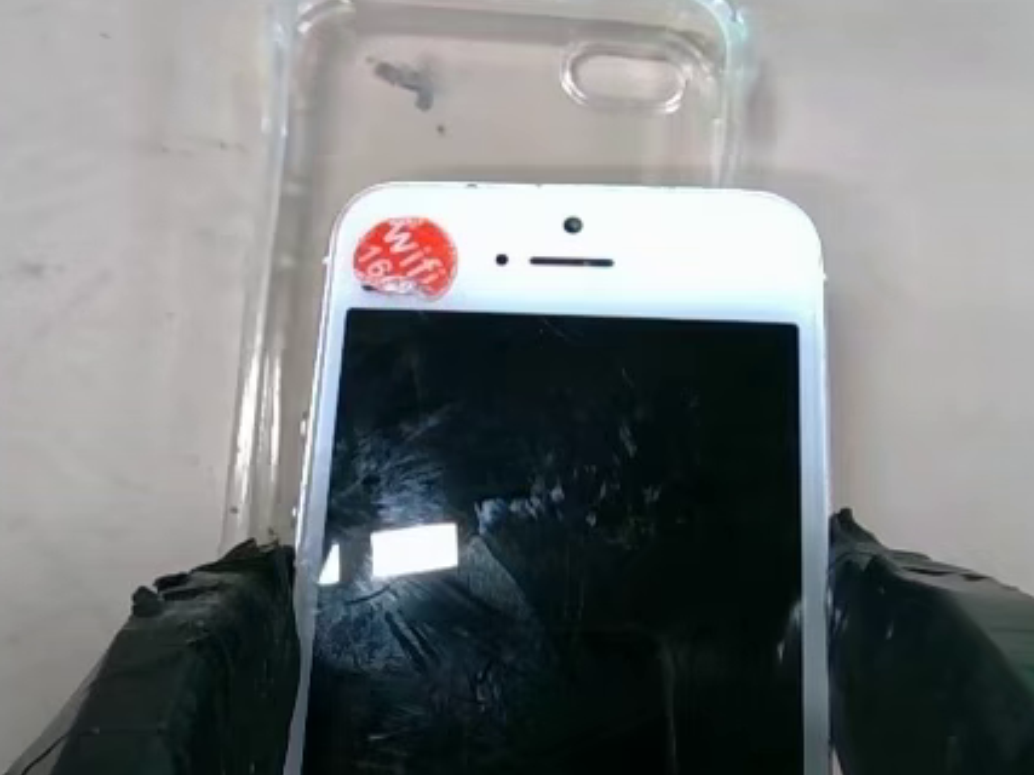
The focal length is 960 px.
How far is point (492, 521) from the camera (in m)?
0.098
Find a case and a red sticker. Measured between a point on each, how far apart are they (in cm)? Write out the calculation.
Case: at (422, 69), depth ≈ 11.3 cm
Red sticker: at (405, 255), depth ≈ 10.3 cm
Difference in the image plane ≈ 2.5 cm
Depth difference = 11.3 - 10.3 = 1.0 cm
Straight-line distance = sqrt(difference in the image plane^2 + depth difference^2) = sqrt(2.5^2 + 1.0^2) = 2.7 cm
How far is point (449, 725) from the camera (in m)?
0.094
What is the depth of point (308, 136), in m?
0.111
